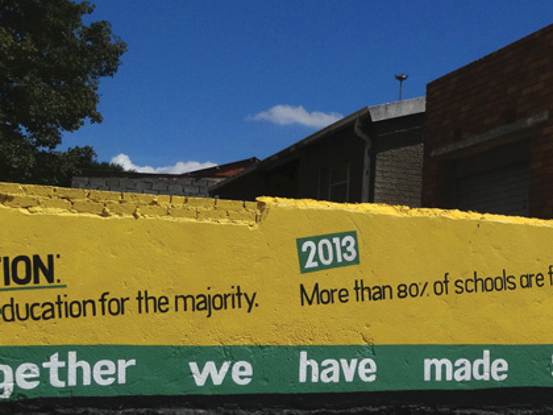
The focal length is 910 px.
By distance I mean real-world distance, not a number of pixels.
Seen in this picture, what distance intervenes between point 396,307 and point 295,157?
472 inches

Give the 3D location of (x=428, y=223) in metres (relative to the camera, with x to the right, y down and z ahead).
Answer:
(1.19, 0.13, 7.09)

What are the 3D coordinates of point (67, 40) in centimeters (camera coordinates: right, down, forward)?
(-476, -390, 2224)

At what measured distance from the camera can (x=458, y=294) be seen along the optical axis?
23.4ft

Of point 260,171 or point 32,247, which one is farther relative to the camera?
point 260,171

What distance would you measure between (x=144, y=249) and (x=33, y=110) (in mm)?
15085

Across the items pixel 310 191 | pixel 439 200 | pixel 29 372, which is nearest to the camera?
pixel 29 372

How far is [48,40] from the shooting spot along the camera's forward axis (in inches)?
863

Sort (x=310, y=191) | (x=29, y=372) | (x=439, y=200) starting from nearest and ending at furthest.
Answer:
(x=29, y=372), (x=439, y=200), (x=310, y=191)

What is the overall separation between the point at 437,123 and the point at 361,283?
416 cm

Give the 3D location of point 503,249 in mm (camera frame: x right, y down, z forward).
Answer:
(1846, 348, 7258)

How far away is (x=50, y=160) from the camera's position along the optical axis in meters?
21.9

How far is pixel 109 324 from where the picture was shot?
251 inches

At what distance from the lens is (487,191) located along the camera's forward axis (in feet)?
31.8

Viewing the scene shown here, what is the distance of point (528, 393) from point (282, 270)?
7.58 feet

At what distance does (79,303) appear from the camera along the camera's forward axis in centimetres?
633

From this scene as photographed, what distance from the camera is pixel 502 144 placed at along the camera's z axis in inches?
362

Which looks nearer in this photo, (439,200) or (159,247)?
(159,247)

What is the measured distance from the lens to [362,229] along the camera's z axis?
22.7ft

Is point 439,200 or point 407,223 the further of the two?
point 439,200

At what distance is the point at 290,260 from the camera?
6722 mm

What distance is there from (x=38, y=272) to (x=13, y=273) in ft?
0.48

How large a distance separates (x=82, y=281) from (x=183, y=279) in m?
0.65
